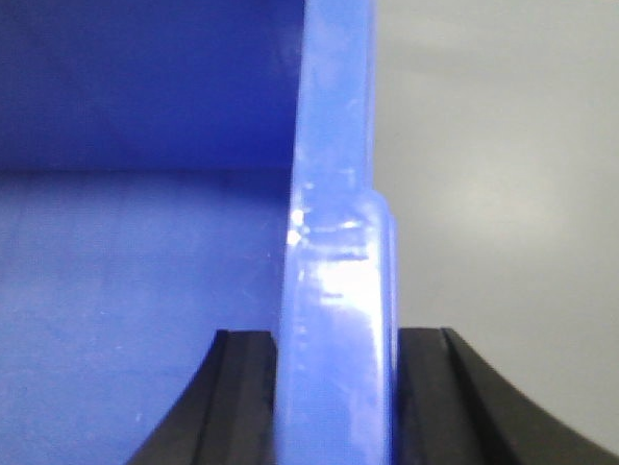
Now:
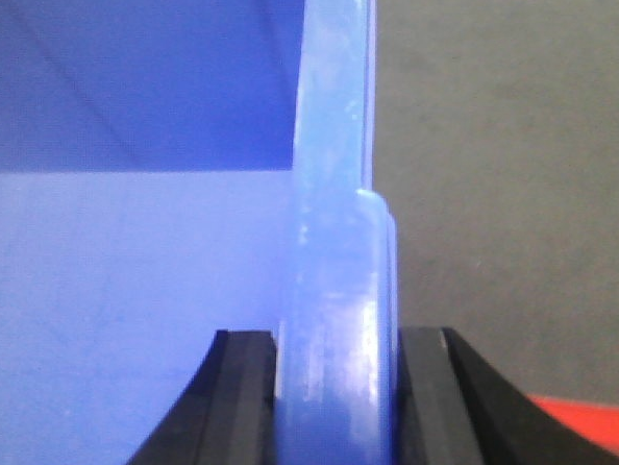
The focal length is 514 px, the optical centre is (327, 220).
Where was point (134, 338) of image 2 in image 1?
[135, 335]
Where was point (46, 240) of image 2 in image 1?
[46, 237]
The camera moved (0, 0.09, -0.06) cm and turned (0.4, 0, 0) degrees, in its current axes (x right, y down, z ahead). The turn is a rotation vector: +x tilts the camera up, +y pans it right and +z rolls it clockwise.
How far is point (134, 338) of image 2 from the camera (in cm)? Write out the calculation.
In image 1: (135, 335)
Lens distortion: small
With the camera's turn undone = (135, 335) rotated by (-0.4, 0, 0) degrees = (135, 339)
Disparity in x = 135 - 134 = 1 px, too small to triangulate
Estimated depth ~ 27.9 cm
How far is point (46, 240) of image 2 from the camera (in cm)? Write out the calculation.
In image 1: (46, 237)
Lens distortion: small
With the camera's turn undone = (46, 237) rotated by (-0.4, 0, 0) degrees = (46, 241)
Disparity in y = 241 - 240 = 1 px, too small to triangulate
Estimated depth ~ 31.3 cm
